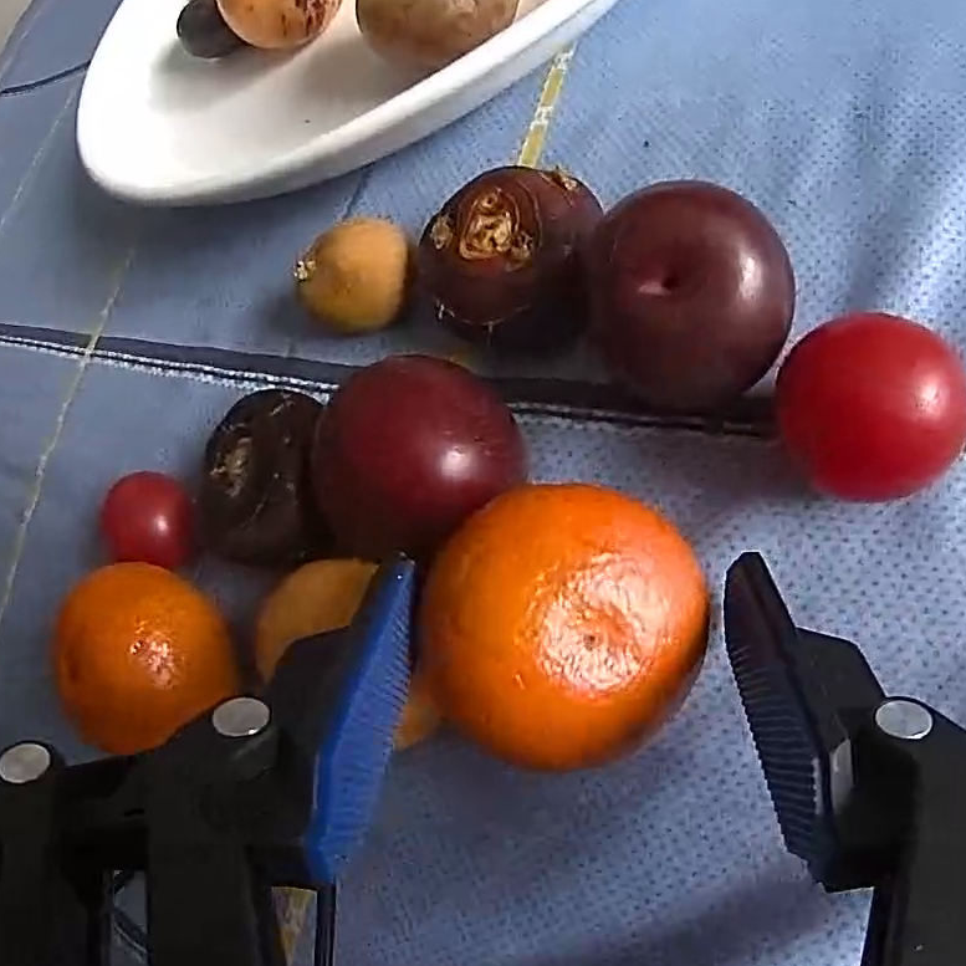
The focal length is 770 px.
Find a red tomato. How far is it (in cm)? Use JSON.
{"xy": [872, 403], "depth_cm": 11.0}
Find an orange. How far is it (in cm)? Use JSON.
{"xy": [568, 599], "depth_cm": 10.3}
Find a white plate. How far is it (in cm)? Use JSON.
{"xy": [168, 128], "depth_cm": 23.6}
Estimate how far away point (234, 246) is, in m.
0.219
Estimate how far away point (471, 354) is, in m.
0.170
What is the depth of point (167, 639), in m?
0.133
